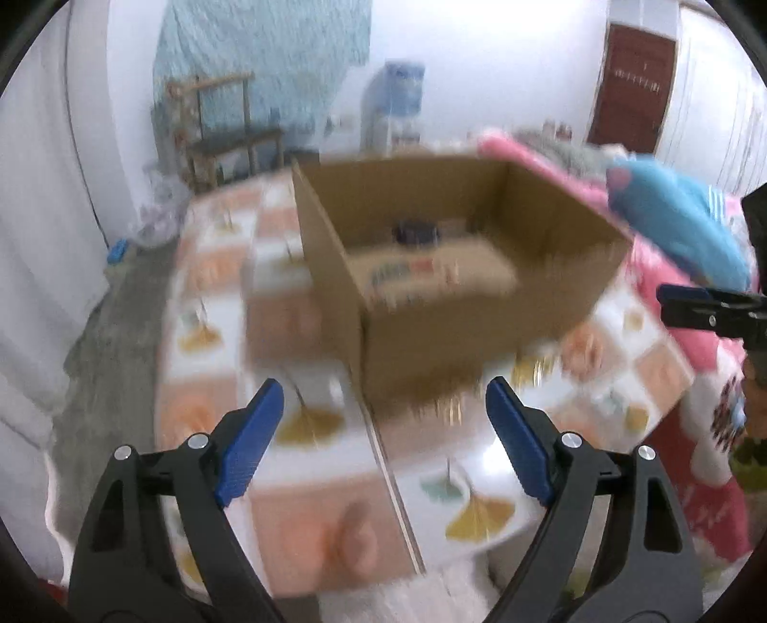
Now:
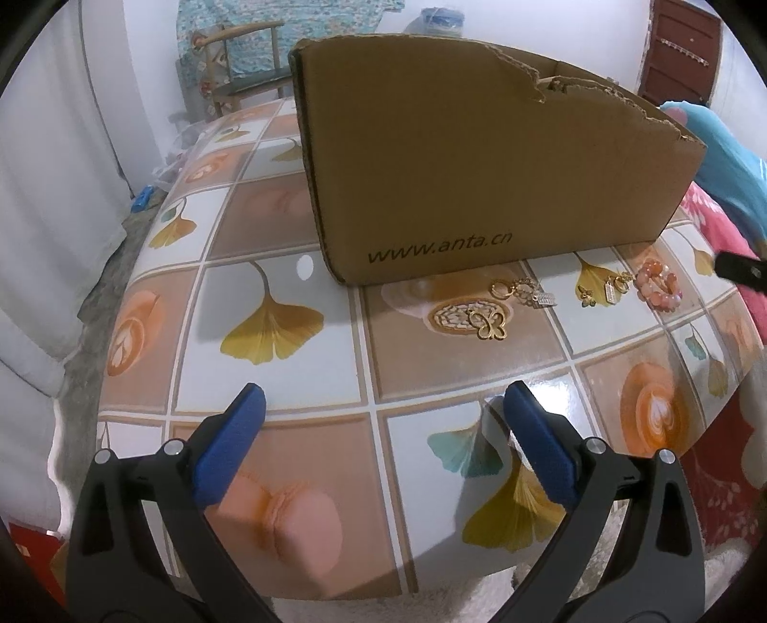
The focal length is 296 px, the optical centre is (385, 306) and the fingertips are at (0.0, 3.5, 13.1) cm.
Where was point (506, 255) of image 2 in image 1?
[465, 365]
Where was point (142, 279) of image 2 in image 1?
[185, 380]
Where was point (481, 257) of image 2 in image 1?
[449, 371]
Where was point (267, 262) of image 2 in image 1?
[295, 377]
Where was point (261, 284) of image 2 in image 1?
[295, 395]
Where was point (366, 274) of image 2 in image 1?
[381, 396]
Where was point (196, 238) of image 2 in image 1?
[227, 349]
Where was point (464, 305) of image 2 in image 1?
[436, 402]
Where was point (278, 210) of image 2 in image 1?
[291, 331]
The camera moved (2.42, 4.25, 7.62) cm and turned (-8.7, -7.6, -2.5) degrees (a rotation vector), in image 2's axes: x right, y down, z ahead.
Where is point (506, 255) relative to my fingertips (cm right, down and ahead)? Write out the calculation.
Match in image 1: (465, 365)
Lens distortion: too large to triangulate
Depth by eye: about 15.2 cm
Right of the camera: about 6.7 cm
Down from the camera: about -2.8 cm
Offset = (right, down, depth) - fingertips = (6.7, -2.8, 15.2) - (0.0, 3.5, 13.1) = (6.7, -6.3, 2.1) cm
Would closing now pinch that exact spot? no
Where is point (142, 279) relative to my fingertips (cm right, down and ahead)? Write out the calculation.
Match in image 1: (185, 380)
Lens distortion: too large to triangulate
Depth by eye: about 14.9 cm
Right of the camera: about -16.5 cm
Down from the camera: about -1.9 cm
Offset = (right, down, depth) - fingertips = (-16.5, -1.9, 14.9) - (0.0, 3.5, 13.1) = (-16.5, -5.4, 1.8) cm
Would closing now pinch that exact spot? no
